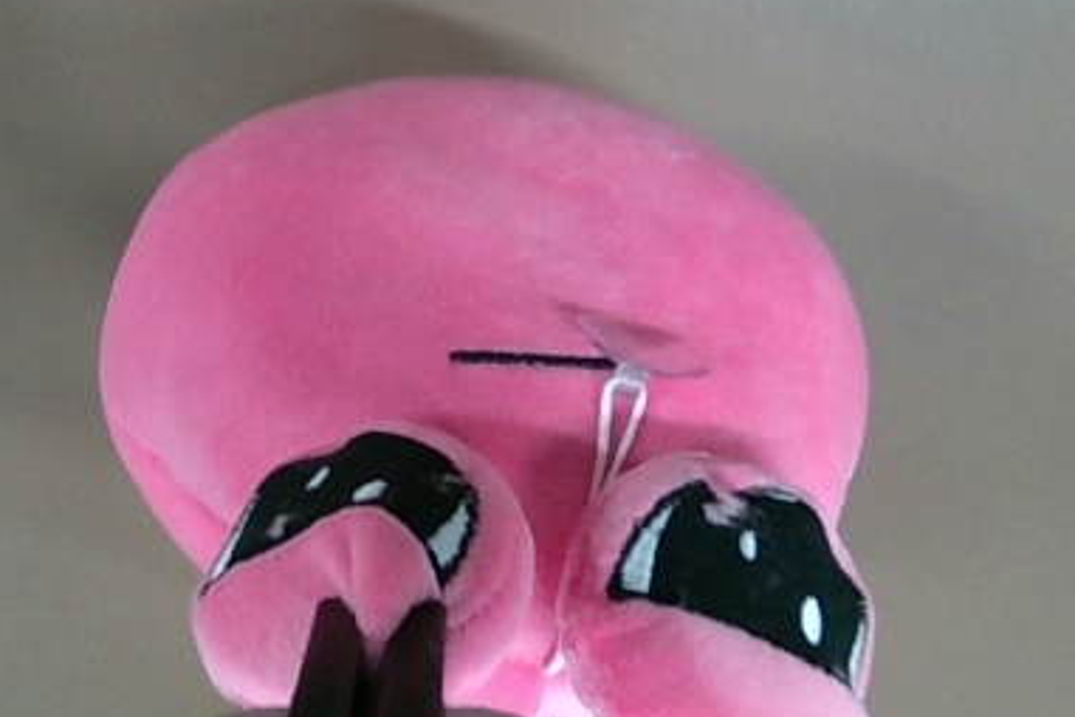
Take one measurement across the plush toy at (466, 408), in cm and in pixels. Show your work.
Real size ≈ 17.4 cm
Edges: (105, 337), (847, 483)
Size in the image = √((847 - 105)² + (483 - 337)²) = 756 px
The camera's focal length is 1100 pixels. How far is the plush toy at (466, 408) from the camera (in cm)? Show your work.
Depth = focal length × real size / size in the image = 1100 × 17.4 / 756 = 25.3 cm
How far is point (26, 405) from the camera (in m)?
0.484
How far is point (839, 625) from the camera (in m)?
0.189
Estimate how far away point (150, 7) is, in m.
0.414
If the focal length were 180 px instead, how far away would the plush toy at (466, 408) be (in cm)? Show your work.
Depth = focal length × real size / size in the image = 180 × 17.4 / 756 = 4.1 cm
